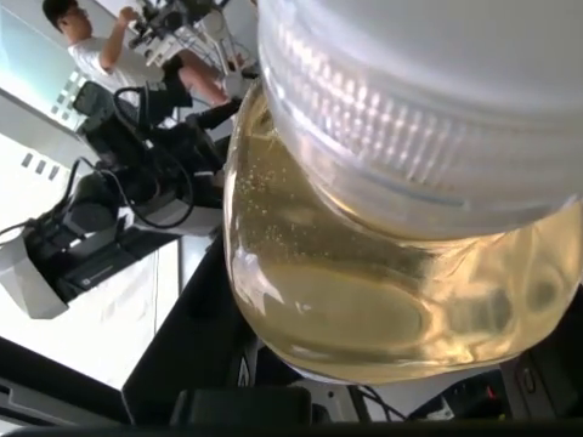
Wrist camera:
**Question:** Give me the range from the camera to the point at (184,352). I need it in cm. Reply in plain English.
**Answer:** The camera is separated from the point at (184,352) by 7.6 cm.

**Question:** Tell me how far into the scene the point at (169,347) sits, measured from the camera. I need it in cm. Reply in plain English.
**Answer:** From the lens, the point at (169,347) is about 7.8 cm away.

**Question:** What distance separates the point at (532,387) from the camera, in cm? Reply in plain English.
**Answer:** Looking through the camera, the point at (532,387) is about 7.5 cm away.

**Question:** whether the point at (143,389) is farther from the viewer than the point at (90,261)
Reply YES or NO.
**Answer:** NO

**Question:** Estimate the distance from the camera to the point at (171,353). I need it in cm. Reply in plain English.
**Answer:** The point at (171,353) appears at a camera distance of 7.6 cm.

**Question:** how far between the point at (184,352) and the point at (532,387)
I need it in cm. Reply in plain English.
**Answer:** The distance from the point at (184,352) to the point at (532,387) is 6.9 cm.

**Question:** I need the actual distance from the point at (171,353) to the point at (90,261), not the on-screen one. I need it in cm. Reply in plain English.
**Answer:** The point at (90,261) lies at a distance from the point at (171,353) of about 46.2 cm.

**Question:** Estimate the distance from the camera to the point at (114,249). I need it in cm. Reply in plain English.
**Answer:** In camera coordinates, the point at (114,249) has a depth of 47.9 cm.

